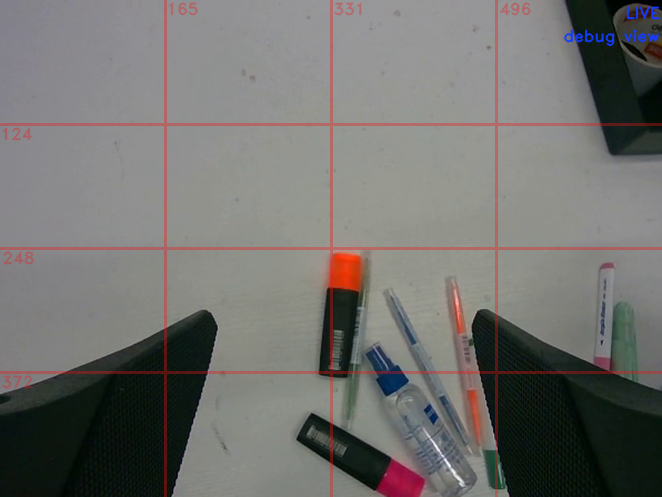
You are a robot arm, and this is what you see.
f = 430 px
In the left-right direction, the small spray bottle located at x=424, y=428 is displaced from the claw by 2 in to the right.
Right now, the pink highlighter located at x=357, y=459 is 8 in from the gripper tips.
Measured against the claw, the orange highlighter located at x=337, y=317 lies left.
